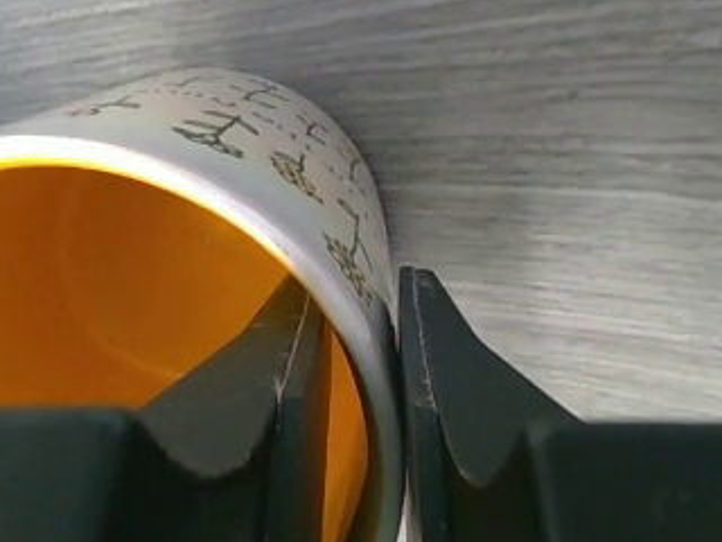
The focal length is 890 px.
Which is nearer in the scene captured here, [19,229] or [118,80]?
[19,229]

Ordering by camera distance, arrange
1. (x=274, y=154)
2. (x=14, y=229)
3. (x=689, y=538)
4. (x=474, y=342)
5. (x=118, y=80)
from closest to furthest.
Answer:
(x=689, y=538), (x=474, y=342), (x=274, y=154), (x=14, y=229), (x=118, y=80)

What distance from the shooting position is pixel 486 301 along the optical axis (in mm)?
215

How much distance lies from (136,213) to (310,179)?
5.7cm

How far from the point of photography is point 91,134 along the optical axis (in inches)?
4.14

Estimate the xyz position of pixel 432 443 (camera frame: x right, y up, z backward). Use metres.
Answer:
(0.006, -0.015, -0.080)

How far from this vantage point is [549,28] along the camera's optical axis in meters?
0.174

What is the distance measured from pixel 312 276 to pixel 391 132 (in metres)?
0.106

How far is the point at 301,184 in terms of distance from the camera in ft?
0.435

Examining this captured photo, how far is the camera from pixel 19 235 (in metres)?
0.159

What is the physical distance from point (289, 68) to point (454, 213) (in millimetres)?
57

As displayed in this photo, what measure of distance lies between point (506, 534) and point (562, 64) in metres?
0.144

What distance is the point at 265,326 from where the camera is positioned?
0.112 meters

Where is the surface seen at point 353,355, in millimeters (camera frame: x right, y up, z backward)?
(-1, -11, -115)

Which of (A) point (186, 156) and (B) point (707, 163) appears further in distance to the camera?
(B) point (707, 163)

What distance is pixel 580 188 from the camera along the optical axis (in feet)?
0.610

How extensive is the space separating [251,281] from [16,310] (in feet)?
0.164

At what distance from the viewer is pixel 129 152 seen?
0.338 ft

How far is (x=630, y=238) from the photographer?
0.184 m

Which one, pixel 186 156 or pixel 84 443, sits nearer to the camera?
pixel 84 443

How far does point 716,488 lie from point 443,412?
0.051 metres

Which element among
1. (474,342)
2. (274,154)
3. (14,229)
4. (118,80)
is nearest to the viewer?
(474,342)

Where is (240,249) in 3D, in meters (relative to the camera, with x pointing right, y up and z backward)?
(-0.026, 0.005, -0.192)
